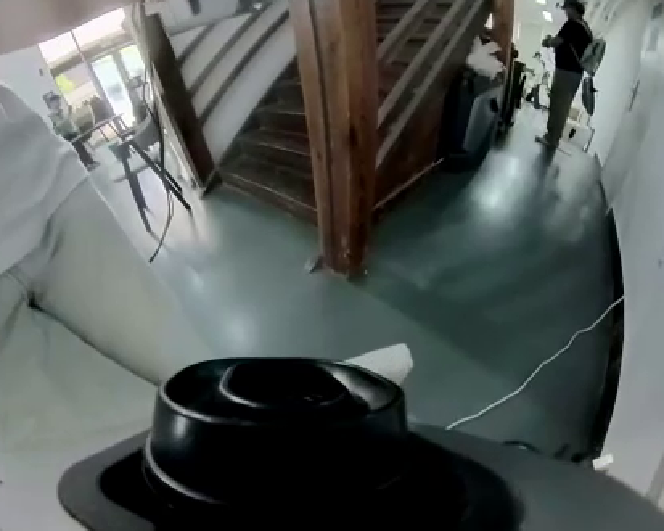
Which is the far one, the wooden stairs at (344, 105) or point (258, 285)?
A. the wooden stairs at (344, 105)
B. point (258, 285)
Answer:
B. point (258, 285)
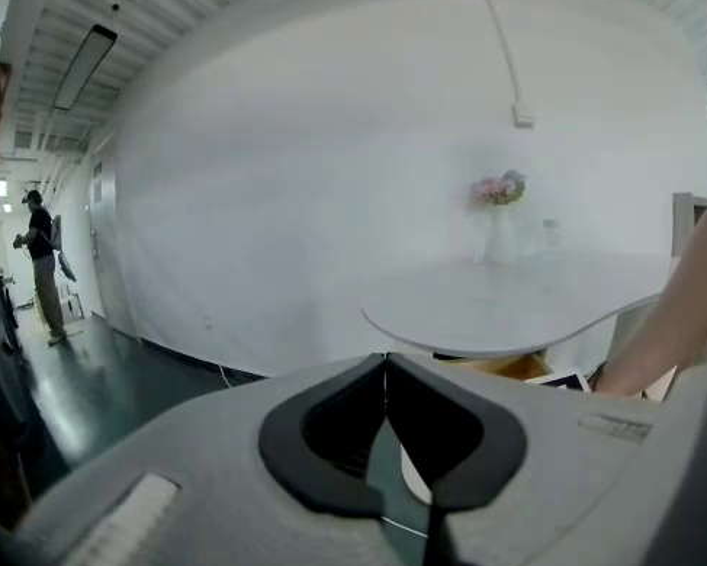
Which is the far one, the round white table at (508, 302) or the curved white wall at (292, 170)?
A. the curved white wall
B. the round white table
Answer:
A. the curved white wall
